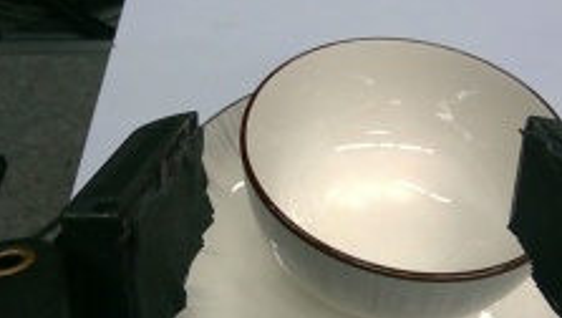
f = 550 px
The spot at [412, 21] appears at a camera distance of 36 centimetres.
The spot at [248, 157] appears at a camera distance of 18 centimetres.
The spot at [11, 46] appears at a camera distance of 141 centimetres.
